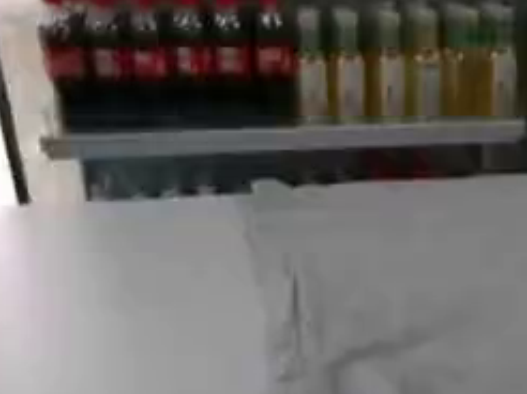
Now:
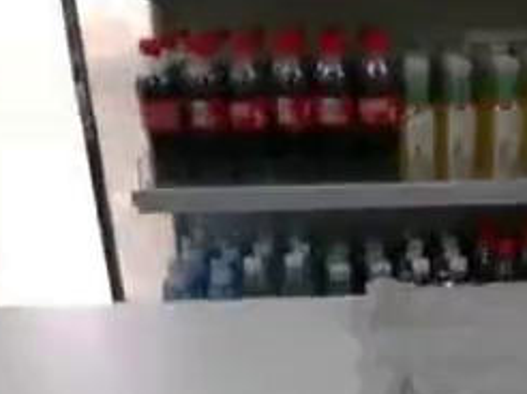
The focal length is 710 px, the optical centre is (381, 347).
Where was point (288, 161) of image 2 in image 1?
[191, 108]
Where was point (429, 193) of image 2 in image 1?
[324, 136]
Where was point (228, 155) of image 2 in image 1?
[132, 102]
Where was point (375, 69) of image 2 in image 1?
[270, 20]
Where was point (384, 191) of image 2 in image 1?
[282, 135]
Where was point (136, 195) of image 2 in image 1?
[44, 143]
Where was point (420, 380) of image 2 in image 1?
[285, 239]
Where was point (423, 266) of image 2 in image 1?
hidden
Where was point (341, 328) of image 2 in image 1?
[228, 213]
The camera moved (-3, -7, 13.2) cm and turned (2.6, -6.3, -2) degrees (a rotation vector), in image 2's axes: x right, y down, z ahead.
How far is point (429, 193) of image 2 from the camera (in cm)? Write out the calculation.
Same point in image 1: (324, 136)
Lens distortion: small
Without the rotation = (324, 136) rotated by (-2.6, 6.3, 2) degrees = (409, 171)
Parallax in y = 171 - 193 = -22 px
Pixels from centre = 171 - 347 = -176 px
Depth = (focal length * move down - pixels from centre * move ahead) / parallax = (710 * (-7) - (-176) * 13.2) / (-22) = (-4970 - (-2323.2)) / (-22) = -2646.8 / (-22) = 120.3 cm
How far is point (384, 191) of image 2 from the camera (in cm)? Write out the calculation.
Same point in image 1: (282, 135)
Lens distortion: small
Without the rotation = (282, 135) rotated by (-2.6, 6.3, 2) degrees = (368, 169)
Parallax in y = 169 - 191 = -22 px
Pixels from centre = 169 - 347 = -178 px
Depth = (focal length * move down - pixels from centre * move ahead) / parallax = (710 * (-7) - (-178) * 13.2) / (-22) = (-4970 - (-2349.6)) / (-22) = -2620.4 / (-22) = 119.1 cm
